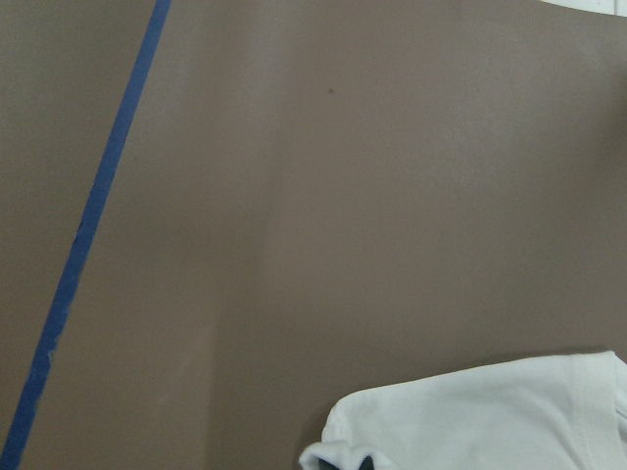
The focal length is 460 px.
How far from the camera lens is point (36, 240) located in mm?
254

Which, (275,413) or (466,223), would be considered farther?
(466,223)

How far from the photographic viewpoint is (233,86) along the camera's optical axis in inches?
11.48

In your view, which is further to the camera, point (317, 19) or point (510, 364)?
point (317, 19)

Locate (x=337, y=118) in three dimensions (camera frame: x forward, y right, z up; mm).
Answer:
(295, 15, 77)

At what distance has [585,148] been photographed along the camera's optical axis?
312 mm

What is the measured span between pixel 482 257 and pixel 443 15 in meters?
0.177

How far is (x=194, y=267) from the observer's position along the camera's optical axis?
261 mm

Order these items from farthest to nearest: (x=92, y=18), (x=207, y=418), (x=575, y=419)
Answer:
(x=92, y=18) > (x=575, y=419) > (x=207, y=418)

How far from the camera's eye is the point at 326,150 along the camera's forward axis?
0.288 m

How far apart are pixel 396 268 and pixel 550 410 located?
11.9 cm

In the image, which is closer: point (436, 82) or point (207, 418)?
point (207, 418)

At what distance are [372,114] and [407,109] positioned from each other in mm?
24

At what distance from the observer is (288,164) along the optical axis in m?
0.283

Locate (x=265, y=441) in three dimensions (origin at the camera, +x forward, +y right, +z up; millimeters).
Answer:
(242, -26, -108)

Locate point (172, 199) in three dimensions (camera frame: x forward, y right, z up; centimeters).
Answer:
(26.9, -8.3, 2.3)

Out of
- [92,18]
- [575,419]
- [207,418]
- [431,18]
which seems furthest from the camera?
[431,18]

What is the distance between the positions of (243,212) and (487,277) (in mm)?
154

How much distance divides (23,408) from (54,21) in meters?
0.233

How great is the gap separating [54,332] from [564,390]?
11.37 inches

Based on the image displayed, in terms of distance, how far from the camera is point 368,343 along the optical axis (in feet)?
0.860

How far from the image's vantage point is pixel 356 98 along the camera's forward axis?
0.300 metres

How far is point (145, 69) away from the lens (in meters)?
0.287
